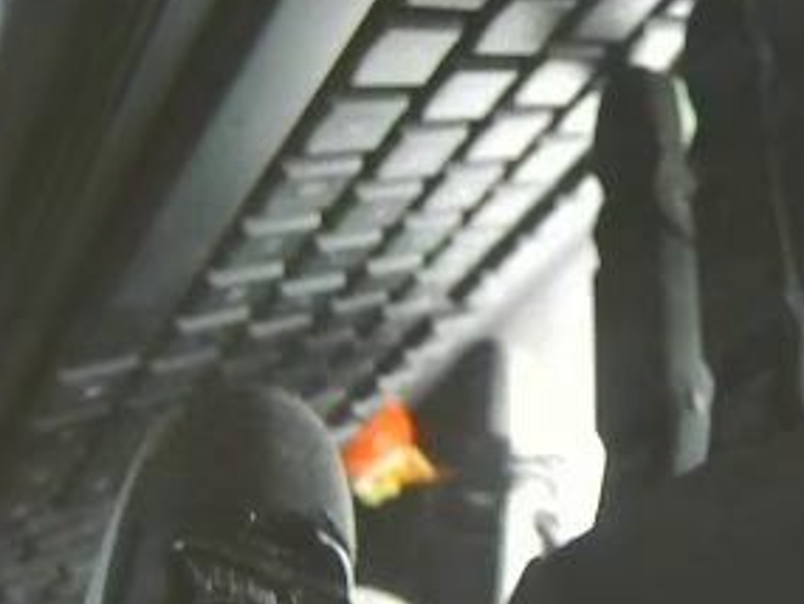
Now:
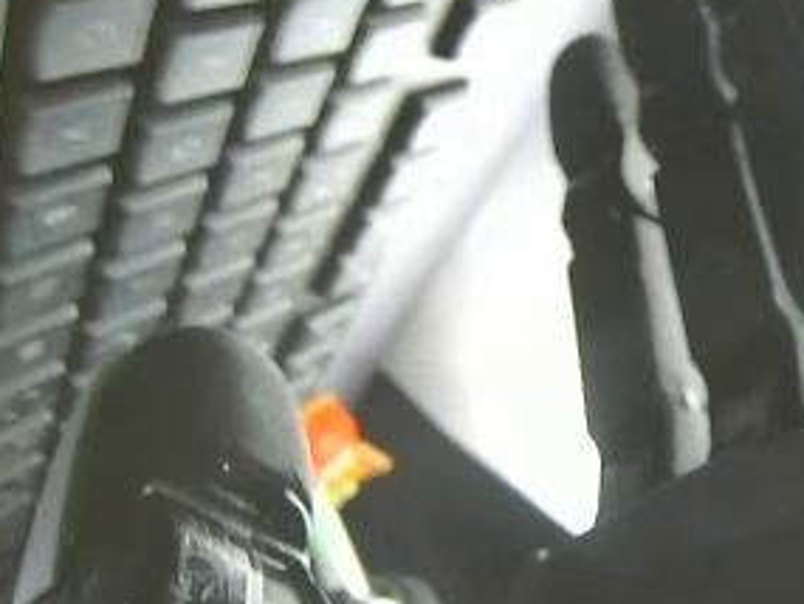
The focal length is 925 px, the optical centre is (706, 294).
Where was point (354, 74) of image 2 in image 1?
[562, 125]
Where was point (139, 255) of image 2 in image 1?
[348, 235]
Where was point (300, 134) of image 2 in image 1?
[504, 164]
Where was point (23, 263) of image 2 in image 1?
[269, 221]
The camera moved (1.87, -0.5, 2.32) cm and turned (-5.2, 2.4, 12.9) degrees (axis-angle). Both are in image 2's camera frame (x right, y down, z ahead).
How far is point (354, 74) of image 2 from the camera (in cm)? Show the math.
Same point in image 1: (562, 125)
Lens distortion: small
Without the rotation = (562, 125) rotated by (5.2, -2.4, -12.9) degrees = (474, 78)
Disparity in x = 474 − 354 = 120 px
Pixels from centre = 474 − 706 = -232 px
Depth = (focal length × move right − pixels from centre × move ahead) ÷ disparity = (925 × 1.87 − (-232) × 2.32) ÷ 120 = (1729.75 − (-538.24)) ÷ 120 = 2267.99 ÷ 120 = 18.9 cm
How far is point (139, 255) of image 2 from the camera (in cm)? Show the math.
Same point in image 1: (348, 235)
Lens distortion: small
Without the rotation = (348, 235) rotated by (5.2, -2.4, -12.9) degrees = (287, 237)
Disparity in x = 287 − 139 = 148 px
Pixels from centre = 287 − 706 = -419 px
Depth = (focal length × move right − pixels from centre × move ahead) ÷ disparity = (925 × 1.87 − (-419) × 2.32) ÷ 148 = (1729.75 − (-972.08)) ÷ 148 = 2701.83 ÷ 148 = 18.3 cm
